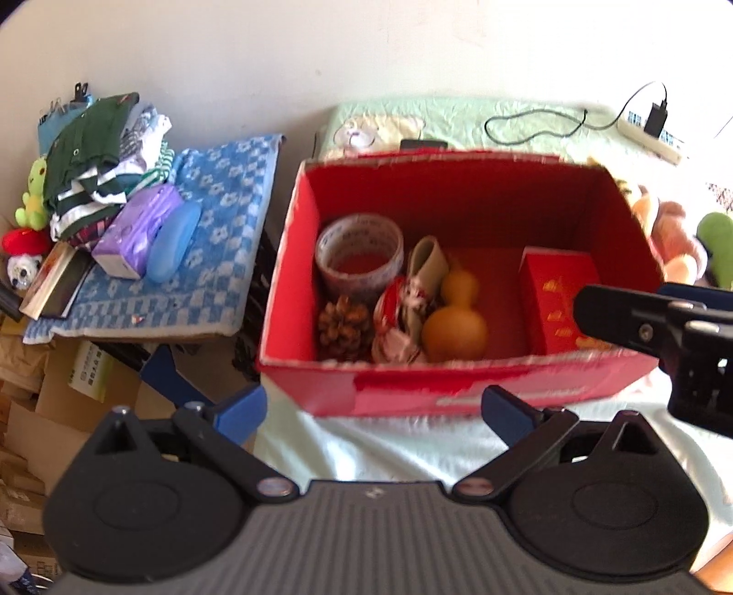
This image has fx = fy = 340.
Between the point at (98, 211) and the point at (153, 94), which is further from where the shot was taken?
The point at (153, 94)
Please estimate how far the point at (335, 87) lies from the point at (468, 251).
42.4 cm
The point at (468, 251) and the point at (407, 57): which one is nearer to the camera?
The point at (468, 251)
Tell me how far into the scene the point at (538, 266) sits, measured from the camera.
29.6 cm
